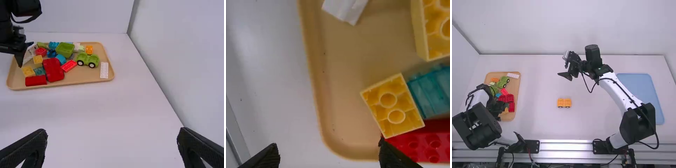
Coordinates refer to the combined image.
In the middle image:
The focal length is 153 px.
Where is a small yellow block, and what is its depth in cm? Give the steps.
Position in the image: (392, 105)
Endpoints: (373, 117), (413, 99)
Size in pixels = √((413 − 373)² + (117 − 99)²) = 44 px
Real size ≈ 3.2 cm
Distance from the camera = focal length × real size / size in pixels = 153 × 3.2 / 44 = 11.1 cm
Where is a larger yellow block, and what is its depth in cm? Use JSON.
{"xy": [434, 29], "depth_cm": 9.2}
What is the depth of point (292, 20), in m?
0.127
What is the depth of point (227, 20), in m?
0.137
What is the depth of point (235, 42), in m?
0.145
